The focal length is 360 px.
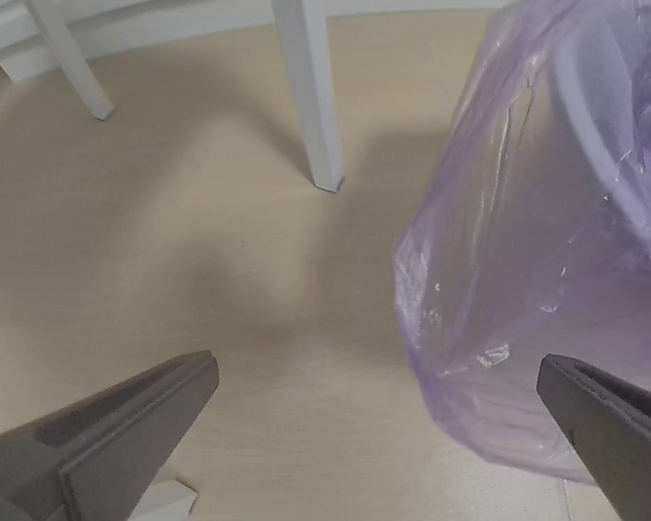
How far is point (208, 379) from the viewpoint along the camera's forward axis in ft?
0.346

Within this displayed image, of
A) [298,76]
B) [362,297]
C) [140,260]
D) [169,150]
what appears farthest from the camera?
[169,150]

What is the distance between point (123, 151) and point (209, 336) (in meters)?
0.283

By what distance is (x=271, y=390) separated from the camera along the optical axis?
0.313 meters

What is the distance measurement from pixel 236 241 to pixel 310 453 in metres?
0.210

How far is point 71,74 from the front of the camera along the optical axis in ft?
1.269

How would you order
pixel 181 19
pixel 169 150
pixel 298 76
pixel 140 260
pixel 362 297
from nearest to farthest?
1. pixel 298 76
2. pixel 362 297
3. pixel 140 260
4. pixel 169 150
5. pixel 181 19

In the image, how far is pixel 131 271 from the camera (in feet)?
1.224

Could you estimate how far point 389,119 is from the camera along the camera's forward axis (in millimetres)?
407

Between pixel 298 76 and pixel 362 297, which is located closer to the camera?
pixel 298 76

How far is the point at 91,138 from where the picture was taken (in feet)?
1.501

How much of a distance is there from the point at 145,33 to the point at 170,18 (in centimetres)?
6.0

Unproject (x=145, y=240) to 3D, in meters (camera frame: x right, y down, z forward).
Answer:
(-0.200, -0.016, 0.384)

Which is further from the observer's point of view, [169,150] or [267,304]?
[169,150]

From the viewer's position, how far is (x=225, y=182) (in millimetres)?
399

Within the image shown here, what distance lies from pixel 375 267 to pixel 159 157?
0.990ft

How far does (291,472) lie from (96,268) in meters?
0.291

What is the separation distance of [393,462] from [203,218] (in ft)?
0.977

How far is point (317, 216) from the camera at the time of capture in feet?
1.214

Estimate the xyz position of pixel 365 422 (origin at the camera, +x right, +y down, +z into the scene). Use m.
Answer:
(0.030, 0.136, 0.294)

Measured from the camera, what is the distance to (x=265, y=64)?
0.471m

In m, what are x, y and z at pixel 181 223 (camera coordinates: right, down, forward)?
(-0.159, -0.037, 0.387)

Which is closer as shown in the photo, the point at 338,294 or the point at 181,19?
the point at 338,294
